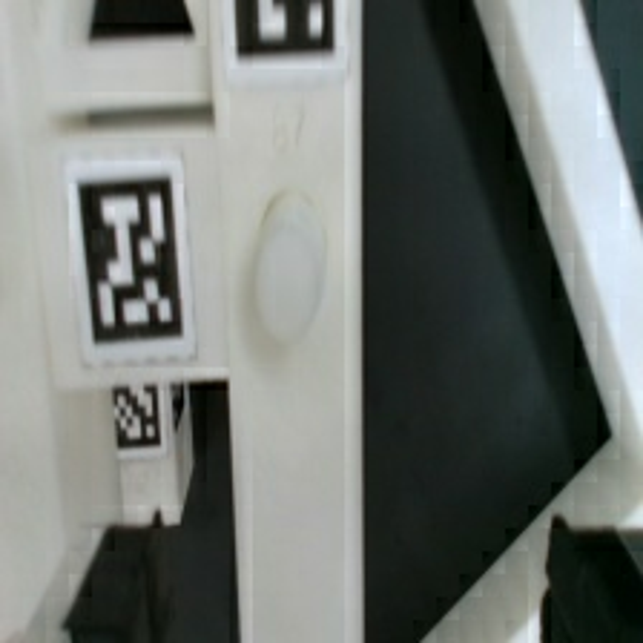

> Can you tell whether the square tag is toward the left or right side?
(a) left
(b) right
a
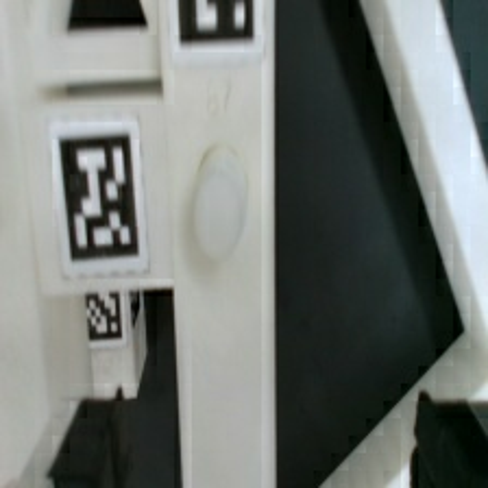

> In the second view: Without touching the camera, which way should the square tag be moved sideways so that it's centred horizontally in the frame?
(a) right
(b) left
a
